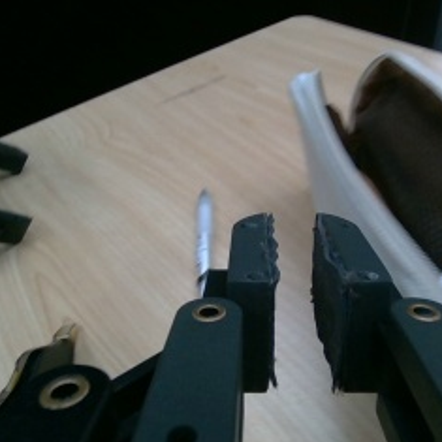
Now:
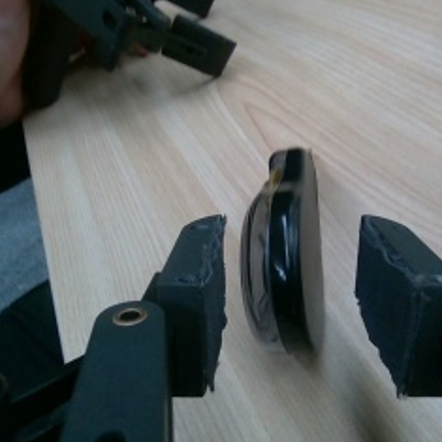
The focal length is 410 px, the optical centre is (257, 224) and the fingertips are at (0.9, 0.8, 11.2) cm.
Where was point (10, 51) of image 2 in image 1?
out of view
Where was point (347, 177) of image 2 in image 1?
[99, 348]
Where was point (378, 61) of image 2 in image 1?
[144, 235]
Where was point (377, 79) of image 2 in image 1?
[139, 254]
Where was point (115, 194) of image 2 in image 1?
out of view
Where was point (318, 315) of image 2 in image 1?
out of view
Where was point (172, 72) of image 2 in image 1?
out of view
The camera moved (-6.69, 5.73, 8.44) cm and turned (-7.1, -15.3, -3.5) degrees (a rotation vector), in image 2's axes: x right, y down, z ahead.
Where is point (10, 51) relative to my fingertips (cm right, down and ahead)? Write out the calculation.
Match in image 1: out of view, so can't triangulate
Estimated depth: about 23.7 cm
Right of the camera: about -14.5 cm
Down from the camera: about -10.1 cm
Offset = (right, down, depth) - fingertips = (-14.5, -10.1, 23.7) - (0.9, 0.8, 11.2) = (-15.4, -10.9, 12.5) cm
If I closed now, would that point be between the fingertips? no
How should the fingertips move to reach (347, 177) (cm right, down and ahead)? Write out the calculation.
Match in image 1: (99, 348)
Lens distortion: small
Corrected for the turn = (99, 348) rotated by (7.1, 15.3, 3.5) degrees = (213, 282)
Parallax in x = 213 - 347 = -134 px
Pixels from centre = 213 - 257 = -44 px
Depth = (focal length * move right - pixels from centre * move ahead) / parallax = (410 * (-6.69) - (-44) * 8.44) / (-134) = (-2742.9 - (-371.36)) / (-134) = -2371.54 / (-134) = 17.7 cm
Right of the camera = (x - centre x) * depth / focal length = (347 - 257) * 17.7 / 410 = 3.9 cm
Down from the camera = (y - centre y) * depth / focal length = (177 - 224) * 17.7 / 410 = -2.0 cm
Offset = (right, down, depth) - fingertips = (3.9, -2.0, 17.7) - (0.9, 0.8, 11.2) = (3.0, -2.8, 6.5) cm
If I closed now, would that point be between the fingertips? no
